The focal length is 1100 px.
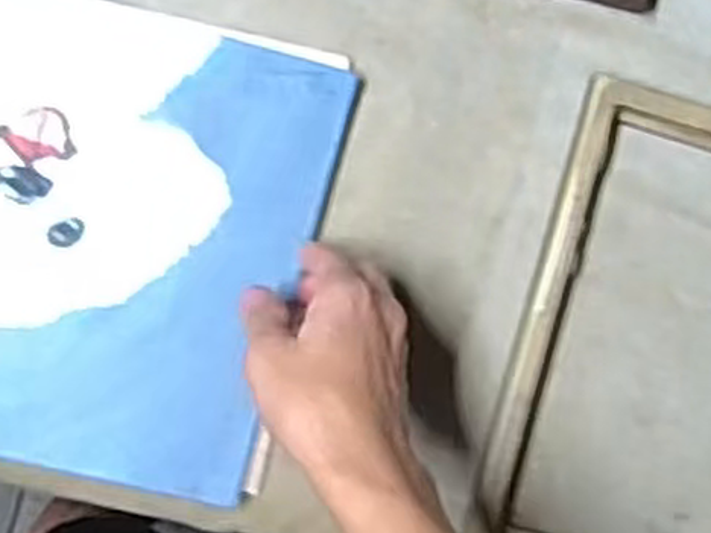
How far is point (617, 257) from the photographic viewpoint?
58.5 cm

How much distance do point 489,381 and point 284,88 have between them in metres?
0.186

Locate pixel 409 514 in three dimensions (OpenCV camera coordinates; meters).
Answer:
(0.022, 0.096, 0.439)

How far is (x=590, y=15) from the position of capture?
583 mm

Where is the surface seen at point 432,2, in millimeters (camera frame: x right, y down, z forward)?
(41, -142, 583)

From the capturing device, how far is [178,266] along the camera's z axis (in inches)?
22.88

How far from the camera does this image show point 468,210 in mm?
586

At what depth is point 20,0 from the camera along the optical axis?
58.0 cm

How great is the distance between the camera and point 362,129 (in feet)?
1.921

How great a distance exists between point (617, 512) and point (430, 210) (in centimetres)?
19.0

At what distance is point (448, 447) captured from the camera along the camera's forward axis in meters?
0.585

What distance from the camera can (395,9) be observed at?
58.2cm

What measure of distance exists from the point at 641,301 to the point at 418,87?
0.168 metres

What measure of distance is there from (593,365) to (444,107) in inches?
6.32

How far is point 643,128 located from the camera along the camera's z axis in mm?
578

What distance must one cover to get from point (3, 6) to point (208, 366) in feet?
0.680

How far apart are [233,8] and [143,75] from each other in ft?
0.187

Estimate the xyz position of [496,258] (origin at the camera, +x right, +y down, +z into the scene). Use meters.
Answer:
(0.075, -0.004, 0.585)
